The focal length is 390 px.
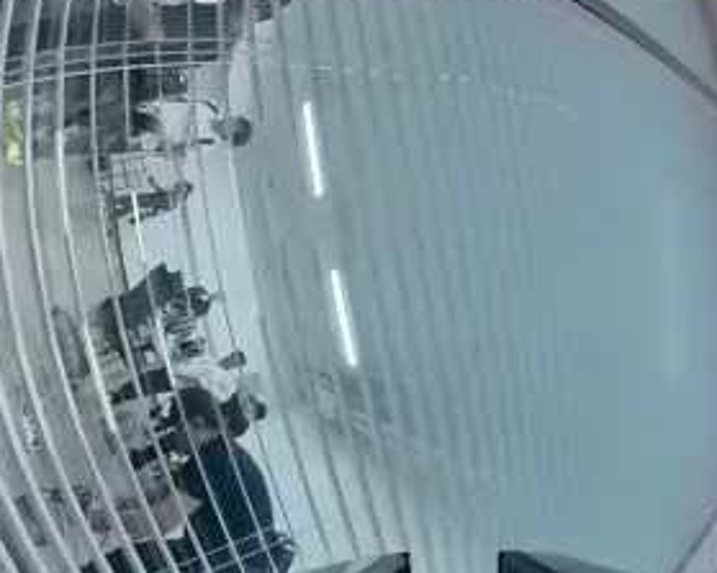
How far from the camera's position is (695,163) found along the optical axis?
610 millimetres

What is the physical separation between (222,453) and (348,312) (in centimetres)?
13.1

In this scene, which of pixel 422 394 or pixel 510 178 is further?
pixel 510 178

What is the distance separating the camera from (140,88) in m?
0.246

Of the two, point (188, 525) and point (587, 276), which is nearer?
point (188, 525)

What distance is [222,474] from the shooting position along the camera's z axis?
24.0 cm

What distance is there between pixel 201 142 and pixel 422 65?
0.202 meters

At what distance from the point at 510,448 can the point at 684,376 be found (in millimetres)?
474

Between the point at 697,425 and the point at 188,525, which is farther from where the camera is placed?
the point at 697,425

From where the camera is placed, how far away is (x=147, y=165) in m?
0.245

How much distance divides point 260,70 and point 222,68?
27 millimetres

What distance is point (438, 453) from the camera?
0.305 m

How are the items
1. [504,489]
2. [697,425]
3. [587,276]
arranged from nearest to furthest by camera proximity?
1. [504,489]
2. [587,276]
3. [697,425]

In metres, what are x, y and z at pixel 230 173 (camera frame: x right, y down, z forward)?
(-0.086, -0.076, 0.266)

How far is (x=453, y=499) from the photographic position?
30.7cm

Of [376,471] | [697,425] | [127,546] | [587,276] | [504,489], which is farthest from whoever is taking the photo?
[697,425]

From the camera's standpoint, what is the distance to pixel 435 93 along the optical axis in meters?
0.341

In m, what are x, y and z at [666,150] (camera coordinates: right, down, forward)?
(0.518, -0.271, 0.547)

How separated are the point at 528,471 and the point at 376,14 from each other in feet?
1.522

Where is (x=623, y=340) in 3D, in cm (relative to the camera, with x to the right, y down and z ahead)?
(35.2, 6.1, 43.8)

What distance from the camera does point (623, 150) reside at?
473 mm

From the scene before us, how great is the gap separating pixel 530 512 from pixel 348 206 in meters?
0.361

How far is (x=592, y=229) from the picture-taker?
1.384 ft
